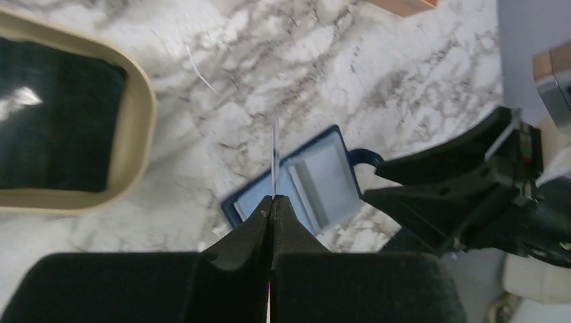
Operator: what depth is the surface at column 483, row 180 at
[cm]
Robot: 19.0 centimeters
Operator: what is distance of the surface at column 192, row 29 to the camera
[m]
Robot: 0.232 meters
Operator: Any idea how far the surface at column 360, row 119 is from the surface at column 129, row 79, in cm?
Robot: 25.3 centimeters
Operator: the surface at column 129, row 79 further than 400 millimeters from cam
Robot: no
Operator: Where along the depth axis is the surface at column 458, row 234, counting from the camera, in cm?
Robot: 23.2 centimeters
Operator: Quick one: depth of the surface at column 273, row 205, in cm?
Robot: 12.6 centimeters
